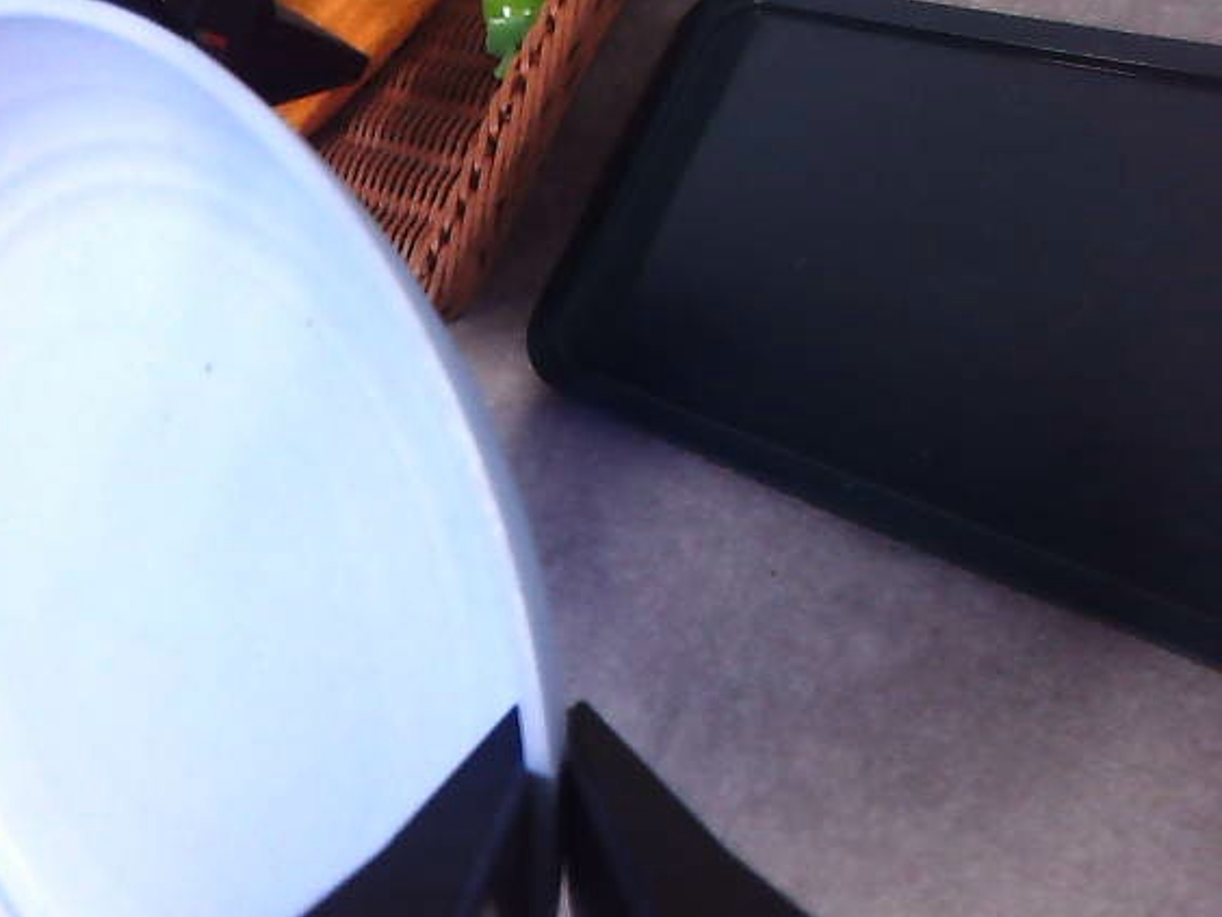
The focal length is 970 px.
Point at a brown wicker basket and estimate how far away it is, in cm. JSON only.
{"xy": [438, 144], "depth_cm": 38.7}
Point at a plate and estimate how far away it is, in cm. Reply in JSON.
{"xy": [189, 588], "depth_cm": 16.7}
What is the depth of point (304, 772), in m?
0.155
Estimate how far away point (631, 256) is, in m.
0.346
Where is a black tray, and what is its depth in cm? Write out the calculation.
Location: (891, 261)
Edges: (865, 519), (1061, 25)
Apparent size = sqrt((1061 - 865)^2 + (519 - 25)^2) = 531 px
True size: about 16.3 cm
Depth = focal length * true size / apparent size = 970 * 16.3 / 531 = 29.8 cm
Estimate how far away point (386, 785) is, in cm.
14.4
